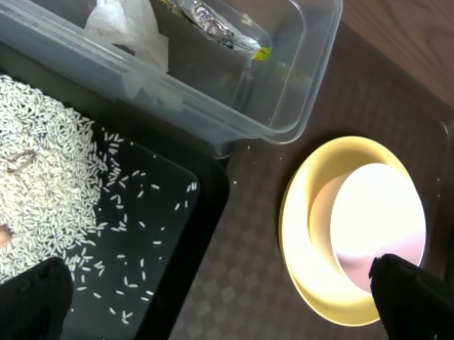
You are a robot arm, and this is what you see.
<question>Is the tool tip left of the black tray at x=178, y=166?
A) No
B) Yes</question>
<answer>A) No</answer>
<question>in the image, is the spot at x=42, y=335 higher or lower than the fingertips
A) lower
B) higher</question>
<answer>A) lower</answer>
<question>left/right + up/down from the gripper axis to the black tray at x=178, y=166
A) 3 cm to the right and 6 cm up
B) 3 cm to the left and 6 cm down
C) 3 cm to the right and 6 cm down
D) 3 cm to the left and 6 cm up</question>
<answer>B) 3 cm to the left and 6 cm down</answer>
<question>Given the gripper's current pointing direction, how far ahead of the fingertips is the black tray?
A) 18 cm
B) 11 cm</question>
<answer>A) 18 cm</answer>
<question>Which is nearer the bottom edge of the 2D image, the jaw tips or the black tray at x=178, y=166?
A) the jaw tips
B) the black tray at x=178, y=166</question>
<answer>A) the jaw tips</answer>
